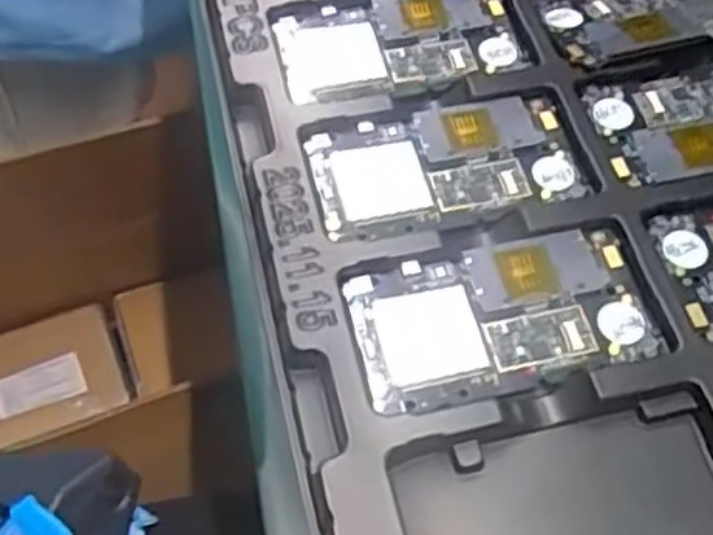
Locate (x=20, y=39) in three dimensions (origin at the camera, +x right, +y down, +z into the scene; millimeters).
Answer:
(-411, -281, 1125)

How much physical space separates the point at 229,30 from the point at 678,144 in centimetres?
23.9

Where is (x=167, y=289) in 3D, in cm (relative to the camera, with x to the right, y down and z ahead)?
(-22.2, 2.5, 109.3)

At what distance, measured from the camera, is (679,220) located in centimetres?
42.6

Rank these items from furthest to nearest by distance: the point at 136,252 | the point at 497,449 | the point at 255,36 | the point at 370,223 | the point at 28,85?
the point at 28,85
the point at 136,252
the point at 255,36
the point at 370,223
the point at 497,449

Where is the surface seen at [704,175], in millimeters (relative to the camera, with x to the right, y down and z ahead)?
(170, -45, 442)

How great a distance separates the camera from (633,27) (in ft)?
1.60

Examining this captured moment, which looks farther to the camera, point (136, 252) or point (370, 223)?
point (136, 252)

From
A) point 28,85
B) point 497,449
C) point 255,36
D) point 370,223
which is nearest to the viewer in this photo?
point 497,449

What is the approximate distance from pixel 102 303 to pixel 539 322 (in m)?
0.79

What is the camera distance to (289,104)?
0.45 m

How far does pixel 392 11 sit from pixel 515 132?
0.356 feet

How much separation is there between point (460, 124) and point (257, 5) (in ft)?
0.42

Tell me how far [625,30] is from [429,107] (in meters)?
0.12

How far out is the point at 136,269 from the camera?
41.28 inches

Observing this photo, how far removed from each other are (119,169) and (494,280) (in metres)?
0.56

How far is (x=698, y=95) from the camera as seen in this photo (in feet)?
1.53

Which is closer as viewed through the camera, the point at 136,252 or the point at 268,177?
the point at 268,177

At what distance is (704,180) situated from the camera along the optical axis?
440 mm

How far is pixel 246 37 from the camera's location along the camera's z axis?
1.582 ft

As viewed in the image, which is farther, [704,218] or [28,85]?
[28,85]

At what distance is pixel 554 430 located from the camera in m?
0.38

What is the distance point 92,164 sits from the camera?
846 millimetres
